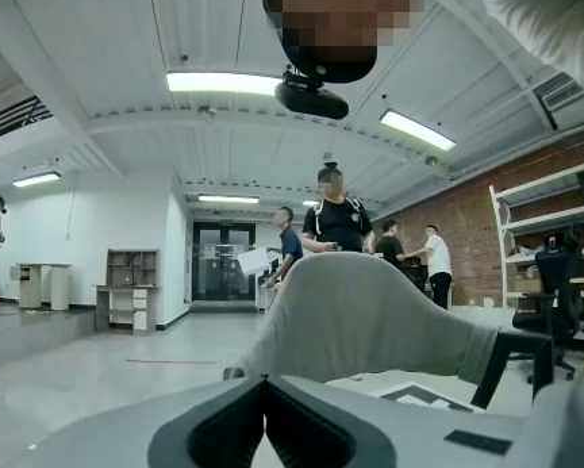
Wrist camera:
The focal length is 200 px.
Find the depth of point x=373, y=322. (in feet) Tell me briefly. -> Looks like 1.3 ft.
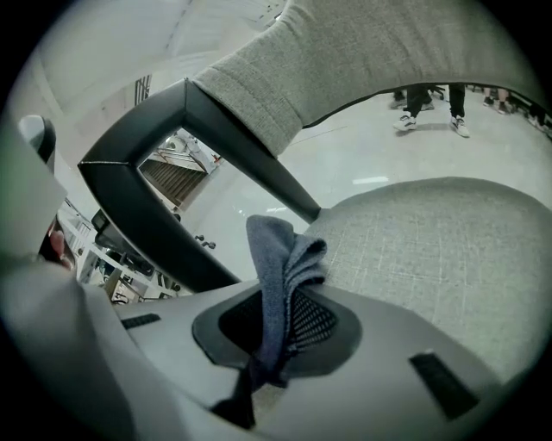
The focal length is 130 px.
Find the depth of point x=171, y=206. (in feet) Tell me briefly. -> Looks like 9.8 ft.
